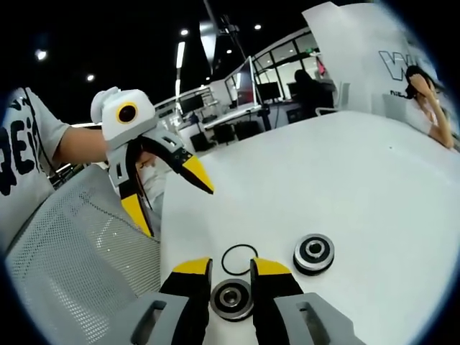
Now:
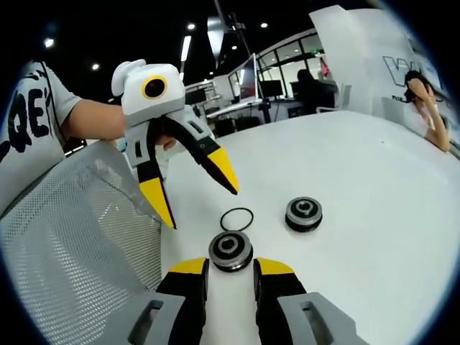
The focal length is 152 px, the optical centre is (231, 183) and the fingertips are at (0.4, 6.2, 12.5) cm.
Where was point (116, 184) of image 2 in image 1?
[111, 210]
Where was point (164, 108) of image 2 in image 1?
[138, 130]
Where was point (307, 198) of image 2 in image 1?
[317, 236]
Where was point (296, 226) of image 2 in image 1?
[305, 271]
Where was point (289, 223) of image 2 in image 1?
[297, 266]
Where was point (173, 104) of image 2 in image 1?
[146, 125]
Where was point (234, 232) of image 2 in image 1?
[236, 280]
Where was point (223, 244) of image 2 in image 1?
[225, 296]
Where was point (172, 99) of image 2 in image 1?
[143, 121]
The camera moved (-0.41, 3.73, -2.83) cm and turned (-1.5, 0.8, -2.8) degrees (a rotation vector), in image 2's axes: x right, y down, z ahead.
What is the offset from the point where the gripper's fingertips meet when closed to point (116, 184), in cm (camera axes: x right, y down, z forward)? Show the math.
Match in image 1: (111, 210)
Lens distortion: too large to triangulate
Depth ≈ 20.3 cm
Right of the camera ≈ -19.2 cm
Down from the camera ≈ 0.2 cm
From the fingertips = (right, down, depth) - fingertips = (-19.2, 0.2, 20.3) - (0.4, 6.2, 12.5) = (-19.6, -6.0, 7.8) cm
Between the fingers? no
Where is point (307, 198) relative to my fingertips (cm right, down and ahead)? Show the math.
Match in image 1: (317, 236)
Lens distortion: too large to triangulate
Depth ≈ 16.2 cm
Right of the camera ≈ 8.9 cm
Down from the camera ≈ 1.8 cm
From the fingertips = (right, down, depth) - fingertips = (8.9, 1.8, 16.2) - (0.4, 6.2, 12.5) = (8.5, -4.4, 3.7) cm
Between the fingers? no
